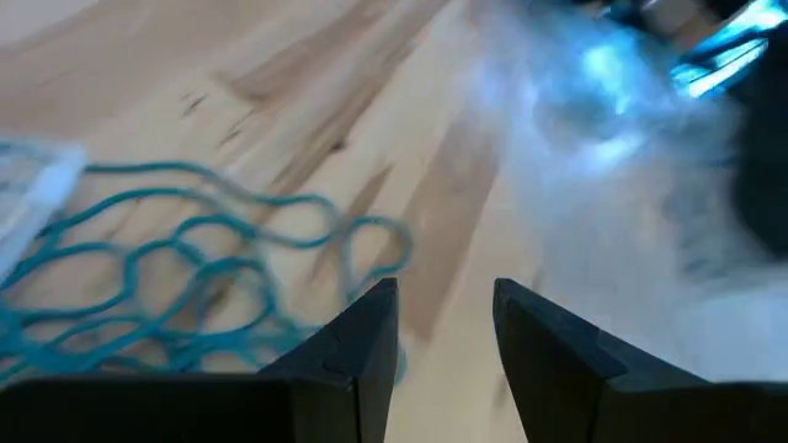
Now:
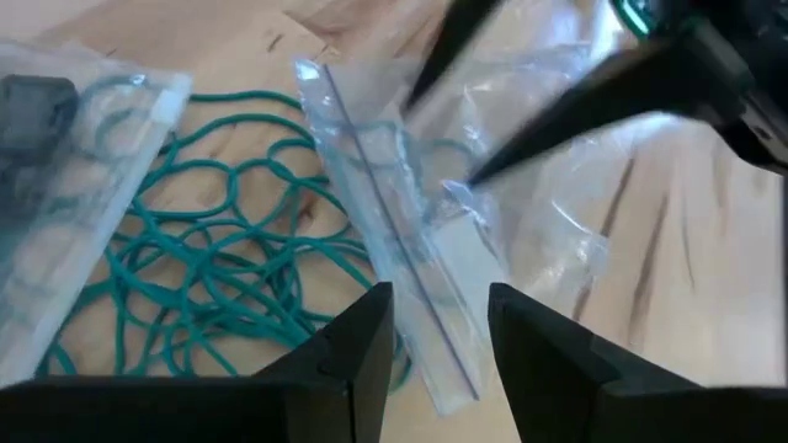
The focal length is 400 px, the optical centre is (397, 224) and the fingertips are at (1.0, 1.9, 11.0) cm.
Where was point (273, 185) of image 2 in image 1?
[180, 269]
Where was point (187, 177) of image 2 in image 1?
[73, 264]
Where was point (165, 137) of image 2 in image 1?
[48, 216]
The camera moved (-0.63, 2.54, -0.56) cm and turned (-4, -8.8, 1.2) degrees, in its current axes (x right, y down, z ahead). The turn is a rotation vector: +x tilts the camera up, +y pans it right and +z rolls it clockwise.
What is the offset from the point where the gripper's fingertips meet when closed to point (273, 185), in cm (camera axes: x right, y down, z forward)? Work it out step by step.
Match in image 1: (180, 269)
Lens distortion: small
Without the rotation = (180, 269) rotated by (4, 8.8, -1.2) degrees = (255, 242)
Disparity in y = 242 - 185 = 57 px
Pixels from centre = 242 - 224 = 18 px
Depth = (focal length * move down - pixels from centre * move ahead) / disparity = (400 * 2.54 - 18 * (-0.56)) / 57 = (1016 - (-10.08)) / 57 = 1026.08 / 57 = 18.0 cm
Right of the camera = (x - centre x) * depth / focal length = (273 - 397) * 18.0 / 400 = -5.6 cm
Down from the camera = (y - centre y) * depth / focal length = (185 - 224) * 18.0 / 400 = -1.8 cm
From the fingertips = (right, down, depth) - fingertips = (-5.6, -1.8, 18.0) - (1.0, 1.9, 11.0) = (-6.6, -3.7, 7.0) cm
Between the fingers? no
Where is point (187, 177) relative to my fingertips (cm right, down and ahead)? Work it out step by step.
Match in image 1: (73, 264)
Lens distortion: small
Without the rotation = (73, 264) rotated by (4, 8.8, -1.2) degrees = (166, 239)
Disparity in y = 239 - 177 = 62 px
Pixels from centre = 239 - 224 = 15 px
Depth = (focal length * move down - pixels from centre * move ahead) / disparity = (400 * 2.54 - 15 * (-0.56)) / 62 = (1016 - (-8.4)) / 62 = 1024.4 / 62 = 16.5 cm
Right of the camera = (x - centre x) * depth / focal length = (187 - 397) * 16.5 / 400 = -8.7 cm
Down from the camera = (y - centre y) * depth / focal length = (177 - 224) * 16.5 / 400 = -1.9 cm
From the fingertips = (right, down, depth) - fingertips = (-8.7, -1.9, 16.5) - (1.0, 1.9, 11.0) = (-9.7, -3.8, 5.5) cm
Between the fingers? no
